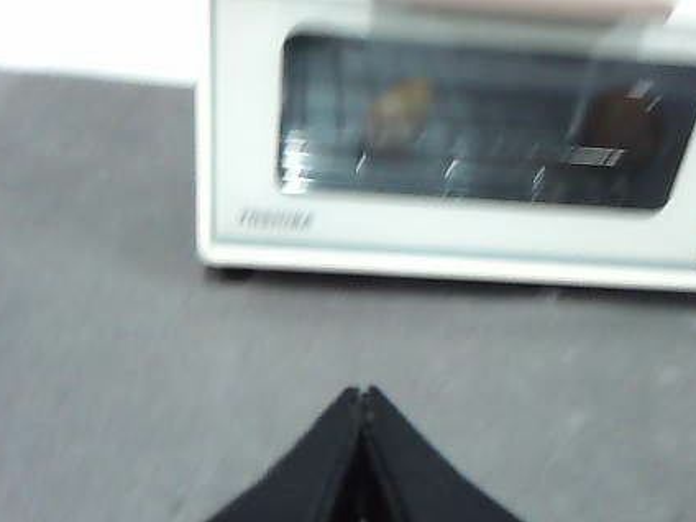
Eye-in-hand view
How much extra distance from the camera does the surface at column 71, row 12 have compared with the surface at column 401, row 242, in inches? 11.7 in
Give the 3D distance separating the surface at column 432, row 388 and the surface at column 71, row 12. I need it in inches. 21.6 in
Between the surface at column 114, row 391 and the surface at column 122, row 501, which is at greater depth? The surface at column 114, row 391
